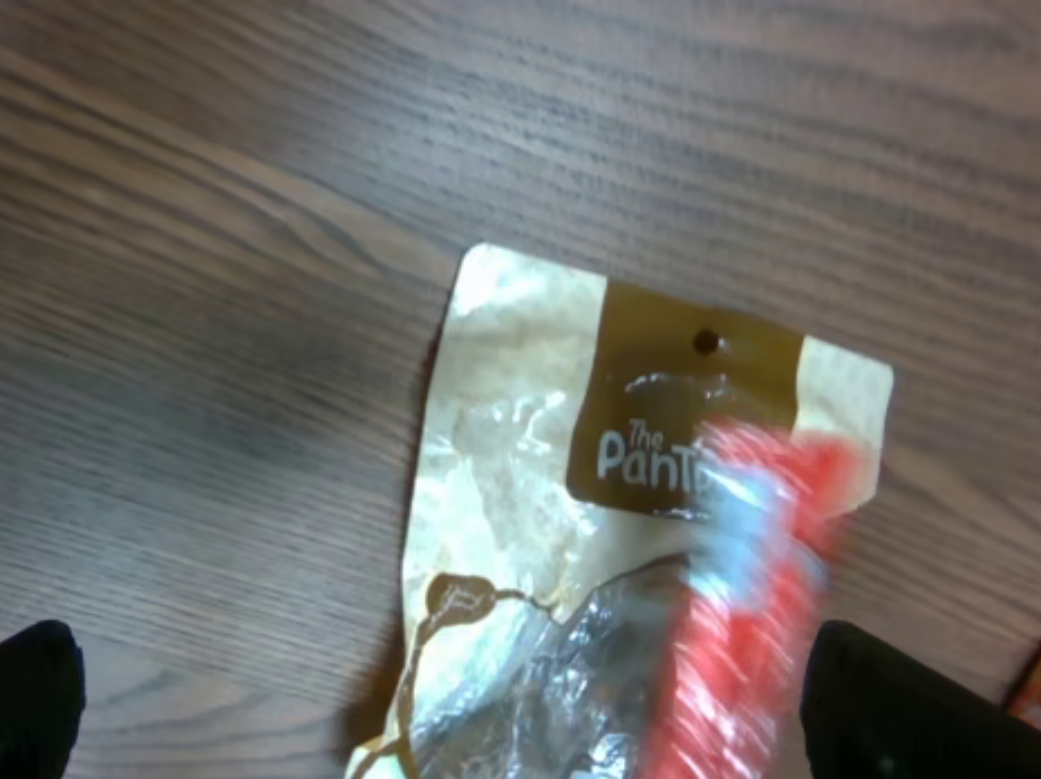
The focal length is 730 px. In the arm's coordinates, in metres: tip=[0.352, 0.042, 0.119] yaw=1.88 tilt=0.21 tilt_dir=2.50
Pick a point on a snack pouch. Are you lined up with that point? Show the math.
Snack pouch: at (589, 368)
Spot straight below the gripper: (351, 378)
Gap right in the picture ≈ 0.069 m
Gap up in the picture ≈ 0.003 m
Picture right, in the arm's axes = (cos(yaw), sin(yaw)) = (cos(1.88), sin(1.88)) = (-0.304, 0.953)
Picture up, in the arm's axes = (-sin(yaw), cos(yaw)) = (-0.953, -0.304)
Move = gap right · picture right + gap up · picture up = 0.069 · (-0.304, 0.953) + 0.003 · (-0.953, -0.304) = (-0.024, 0.065) m
Target = tip + move = (0.352, 0.042) + (-0.024, 0.065) = (0.328, 0.107) m
Distance to move = √((-0.024)² + 0.065²) = 0.069 m
Lined up (within 0.02 m)? 0.069 ≥ 0.02, so no
